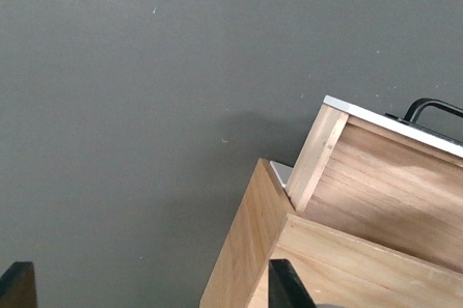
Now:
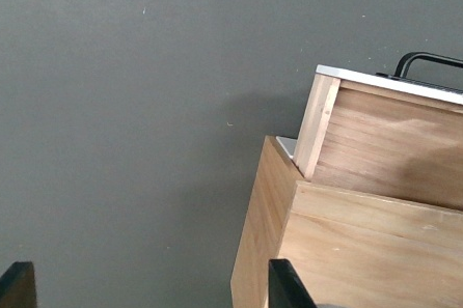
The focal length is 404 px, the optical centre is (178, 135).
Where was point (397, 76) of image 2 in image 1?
[406, 120]
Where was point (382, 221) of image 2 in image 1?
[370, 269]
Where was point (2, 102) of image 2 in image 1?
out of view
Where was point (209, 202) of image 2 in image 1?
[190, 217]
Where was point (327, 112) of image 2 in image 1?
[330, 146]
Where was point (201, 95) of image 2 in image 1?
[200, 107]
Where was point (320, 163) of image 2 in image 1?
[313, 197]
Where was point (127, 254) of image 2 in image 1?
[97, 258]
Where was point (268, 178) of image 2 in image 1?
[256, 204]
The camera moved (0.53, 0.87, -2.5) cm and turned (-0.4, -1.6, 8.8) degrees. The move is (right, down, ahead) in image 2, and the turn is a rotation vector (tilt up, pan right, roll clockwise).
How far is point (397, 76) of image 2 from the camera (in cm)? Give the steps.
Same point in image 1: (406, 120)
Lens distortion: small
Without the rotation = (406, 120) rotated by (0.4, 1.6, -8.8) degrees = (416, 81)
Parallax in x = 416 - 397 = 19 px
Pixels from centre = 416 - 178 = 238 px
Depth = (focal length * move right - pixels from centre * move ahead) / parallax = (404 * 0.53 - 238 * (-2.5)) / 19 = (214.12 - (-595)) / 19 = 809.12 / 19 = 42.6 cm
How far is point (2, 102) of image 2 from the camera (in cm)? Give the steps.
Same point in image 1: out of view, so can't triangulate
Depth by eye ~ 61.2 cm
